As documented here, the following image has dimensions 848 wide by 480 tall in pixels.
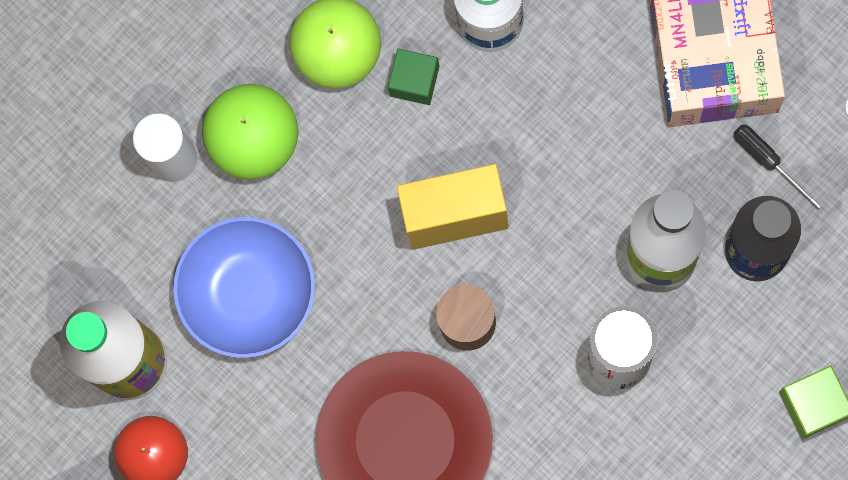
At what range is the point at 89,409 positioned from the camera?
213.4cm

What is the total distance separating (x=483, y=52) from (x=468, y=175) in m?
0.155

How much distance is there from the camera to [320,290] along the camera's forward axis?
2.141m

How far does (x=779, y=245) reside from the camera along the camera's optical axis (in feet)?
6.570

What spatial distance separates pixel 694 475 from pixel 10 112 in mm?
669

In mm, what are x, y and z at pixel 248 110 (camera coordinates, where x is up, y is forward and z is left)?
(108, 2094, 147)

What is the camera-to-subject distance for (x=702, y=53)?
209.2 centimetres

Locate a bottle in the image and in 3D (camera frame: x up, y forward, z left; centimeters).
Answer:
[113, 350], at (-8.7, 196.8, 24.4)

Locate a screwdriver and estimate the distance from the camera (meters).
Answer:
[764,154], 2.124 meters

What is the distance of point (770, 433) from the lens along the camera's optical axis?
6.894 feet

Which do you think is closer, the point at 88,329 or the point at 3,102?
the point at 88,329

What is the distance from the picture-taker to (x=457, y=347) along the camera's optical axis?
2.117 m

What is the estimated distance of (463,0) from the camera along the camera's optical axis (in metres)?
2.079

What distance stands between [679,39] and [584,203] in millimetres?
163

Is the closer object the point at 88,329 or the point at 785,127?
the point at 88,329

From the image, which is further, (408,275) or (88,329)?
(408,275)

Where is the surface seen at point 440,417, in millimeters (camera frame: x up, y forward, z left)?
(-150, 2114, -14)

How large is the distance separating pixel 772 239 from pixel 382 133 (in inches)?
14.58

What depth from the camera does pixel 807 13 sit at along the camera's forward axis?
7.083ft
